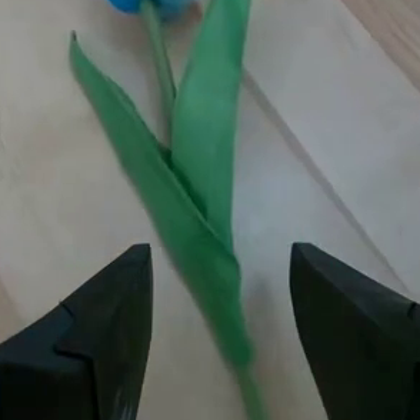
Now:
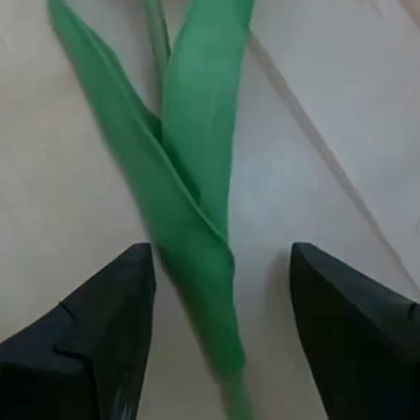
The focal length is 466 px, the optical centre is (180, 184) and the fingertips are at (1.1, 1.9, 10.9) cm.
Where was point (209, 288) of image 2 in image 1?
[220, 292]
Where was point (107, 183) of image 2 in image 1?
[125, 207]
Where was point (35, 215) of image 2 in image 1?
[65, 235]
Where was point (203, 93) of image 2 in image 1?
[206, 125]
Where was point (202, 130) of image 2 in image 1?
[206, 157]
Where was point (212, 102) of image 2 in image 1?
[213, 132]
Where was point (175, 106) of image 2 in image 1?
[182, 138]
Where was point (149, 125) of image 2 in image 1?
[161, 154]
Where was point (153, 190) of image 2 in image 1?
[166, 211]
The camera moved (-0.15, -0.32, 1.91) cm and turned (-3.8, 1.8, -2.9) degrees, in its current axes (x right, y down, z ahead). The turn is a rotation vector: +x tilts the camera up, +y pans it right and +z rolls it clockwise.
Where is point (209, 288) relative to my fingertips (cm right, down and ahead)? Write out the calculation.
In image 1: (220, 292)
Lens distortion: small
Without the rotation = (220, 292) rotated by (3.8, -1.8, 2.9) degrees = (200, 261)
Shift in y = 261 - 288 = -27 px
Pixels from centre = 261 - 184 = 77 px
Depth = (focal length · move down - pixels from centre · move ahead) / shift = (466 · (-0.32) - 77 · 1.91) / (-27) = (-149.12 - 147.07) / (-27) = -296.19 / (-27) = 11.0 cm
Right of the camera = (x - centre x) · depth / focal length = (209 - 180) · 11.0 / 466 = 0.7 cm
Down from the camera = (y - centre y) · depth / focal length = (288 - 184) · 11.0 / 466 = 2.5 cm
From the fingertips = (right, down, depth) - fingertips = (0.7, 2.5, 11.0) - (1.1, 1.9, 10.9) = (-0.4, 0.6, 0.1) cm
Between the fingers? yes
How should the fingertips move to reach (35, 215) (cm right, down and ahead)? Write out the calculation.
In image 1: (65, 235)
Lens distortion: small
Without the rotation = (65, 235) rotated by (3.8, -1.8, 2.9) degrees = (48, 198)
Shift in y = 198 - 215 = -17 px
Pixels from centre = 198 - 184 = 14 px
Depth = (focal length · move down - pixels from centre · move ahead) / shift = (466 · (-0.32) - 14 · 1.91) / (-17) = (-149.12 - 26.74) / (-17) = -175.86 / (-17) = 10.3 cm
Right of the camera = (x - centre x) · depth / focal length = (35 - 180) · 10.3 / 466 = -3.2 cm
Down from the camera = (y - centre y) · depth / focal length = (215 - 184) · 10.3 / 466 = 0.7 cm
From the fingertips = (right, down, depth) - fingertips = (-3.2, 0.7, 10.3) - (1.1, 1.9, 10.9) = (-4.3, -1.2, -0.6) cm
Between the fingers? maybe
